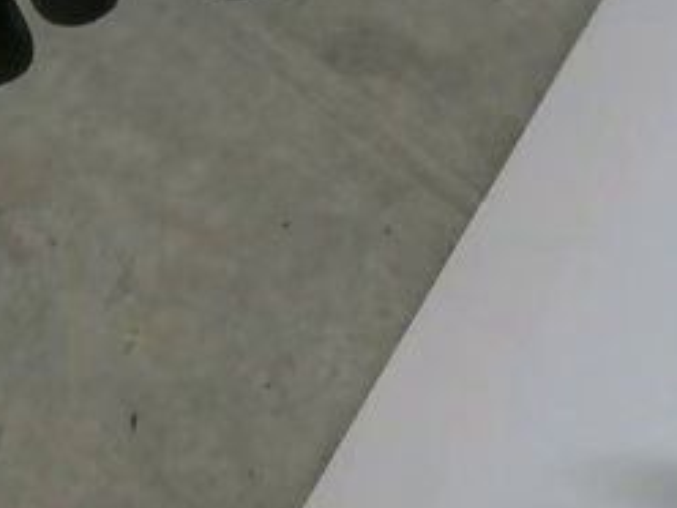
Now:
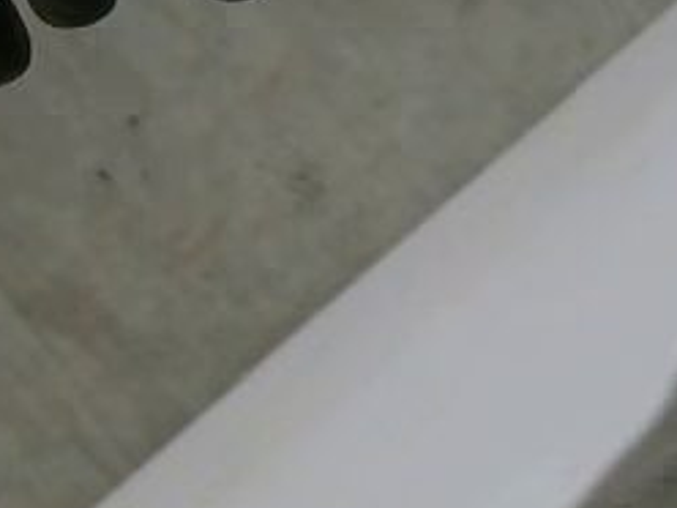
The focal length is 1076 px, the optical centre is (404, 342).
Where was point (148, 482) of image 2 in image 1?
[512, 190]
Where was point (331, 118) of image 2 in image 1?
out of view
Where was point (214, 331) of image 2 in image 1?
[514, 34]
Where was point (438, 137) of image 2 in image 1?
out of view
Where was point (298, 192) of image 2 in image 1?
out of view
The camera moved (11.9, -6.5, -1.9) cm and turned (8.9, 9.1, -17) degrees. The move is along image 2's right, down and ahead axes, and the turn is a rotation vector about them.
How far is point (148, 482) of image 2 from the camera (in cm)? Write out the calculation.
Same point in image 1: (512, 190)
Lens distortion: small
Corrected for the turn = (512, 190) rotated by (-8.9, -9.1, 17) degrees = (357, 369)
Shift in x = 357 - 148 = 209 px
Pixels from centre = 357 - 404 = -47 px
Depth = (focal length × move right - pixels from centre × move ahead) / shift = (1076 × 11.9 - (-47) × (-1.9)) / 209 = (12804.4 - 89.3) / 209 = 12715.1 / 209 = 60.8 cm
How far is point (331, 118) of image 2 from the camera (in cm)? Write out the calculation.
Same point in image 1: out of view, so can't triangulate
Depth ≈ 72.8 cm
